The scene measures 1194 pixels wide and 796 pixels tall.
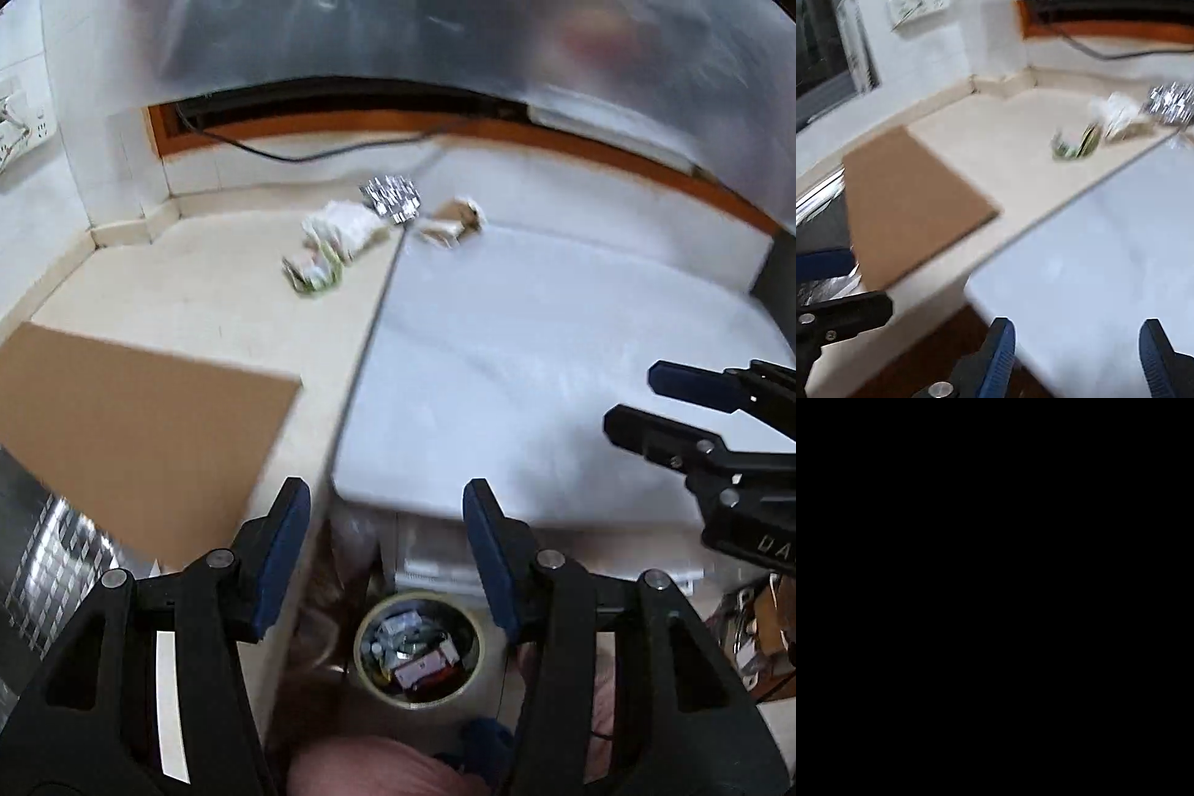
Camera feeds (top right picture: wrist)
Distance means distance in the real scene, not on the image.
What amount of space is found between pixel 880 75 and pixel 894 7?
0.596 feet

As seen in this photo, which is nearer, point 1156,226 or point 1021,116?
point 1156,226

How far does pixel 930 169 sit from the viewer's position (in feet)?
1.709

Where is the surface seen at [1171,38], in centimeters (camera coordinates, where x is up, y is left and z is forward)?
(28.0, -26.9, 43.7)

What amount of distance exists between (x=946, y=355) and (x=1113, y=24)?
23.61 inches

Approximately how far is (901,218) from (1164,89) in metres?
0.430

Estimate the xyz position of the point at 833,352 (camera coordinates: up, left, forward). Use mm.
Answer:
(-142, 173, 275)

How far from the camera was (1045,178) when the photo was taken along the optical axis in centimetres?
40.7

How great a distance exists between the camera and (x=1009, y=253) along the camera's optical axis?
322mm

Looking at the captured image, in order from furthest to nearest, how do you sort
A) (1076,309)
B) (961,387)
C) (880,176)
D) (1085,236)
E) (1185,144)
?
1. (880,176)
2. (1185,144)
3. (1085,236)
4. (1076,309)
5. (961,387)

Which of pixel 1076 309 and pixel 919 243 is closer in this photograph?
pixel 1076 309

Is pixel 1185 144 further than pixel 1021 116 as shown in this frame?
No

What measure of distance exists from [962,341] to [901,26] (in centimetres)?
77.2

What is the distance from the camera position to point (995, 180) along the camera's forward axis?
436mm

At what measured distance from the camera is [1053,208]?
0.354 metres

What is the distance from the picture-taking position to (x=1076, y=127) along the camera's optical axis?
19.93 inches

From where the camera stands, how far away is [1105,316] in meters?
0.232

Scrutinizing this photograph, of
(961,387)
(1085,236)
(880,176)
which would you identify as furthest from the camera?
(880,176)

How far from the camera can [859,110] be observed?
0.796 meters

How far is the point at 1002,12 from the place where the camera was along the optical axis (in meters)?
0.679

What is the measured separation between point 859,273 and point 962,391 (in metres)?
0.326

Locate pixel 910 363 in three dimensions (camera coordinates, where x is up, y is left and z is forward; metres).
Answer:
(-0.168, 0.098, 0.309)

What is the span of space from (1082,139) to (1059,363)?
32.5 cm
